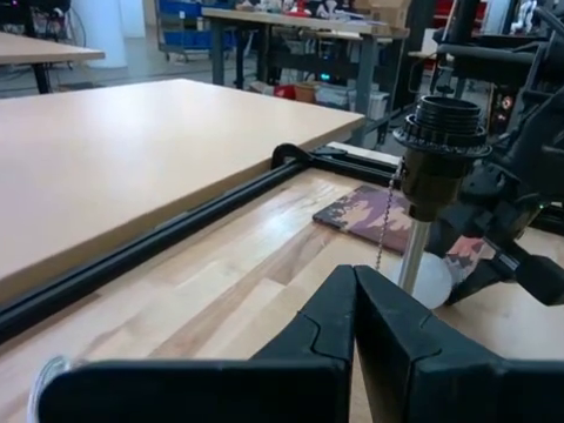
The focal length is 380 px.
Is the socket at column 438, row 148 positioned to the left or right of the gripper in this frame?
Right.
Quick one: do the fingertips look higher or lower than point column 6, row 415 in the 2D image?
Higher.
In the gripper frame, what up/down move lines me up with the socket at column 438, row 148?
Up: 2.1 cm.
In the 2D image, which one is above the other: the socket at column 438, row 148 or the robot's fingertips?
The socket at column 438, row 148.
